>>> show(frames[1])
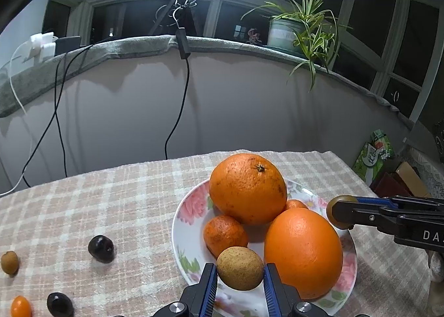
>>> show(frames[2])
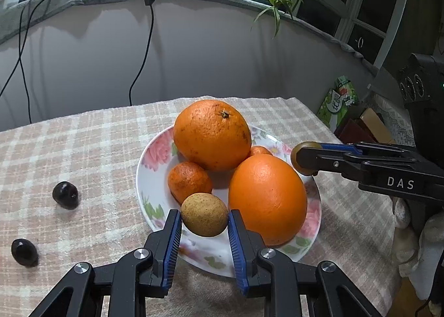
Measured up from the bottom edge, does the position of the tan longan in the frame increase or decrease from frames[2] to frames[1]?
Decrease.

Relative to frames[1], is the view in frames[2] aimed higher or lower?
Lower.

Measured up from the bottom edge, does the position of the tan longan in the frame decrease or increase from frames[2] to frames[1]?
Decrease.

